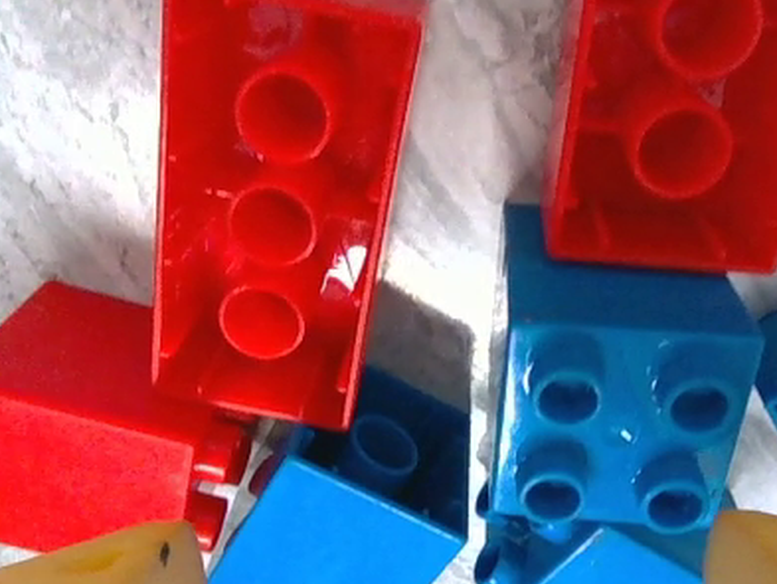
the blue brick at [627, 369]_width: 3.2 centimeters
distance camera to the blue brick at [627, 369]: 9.7 centimeters
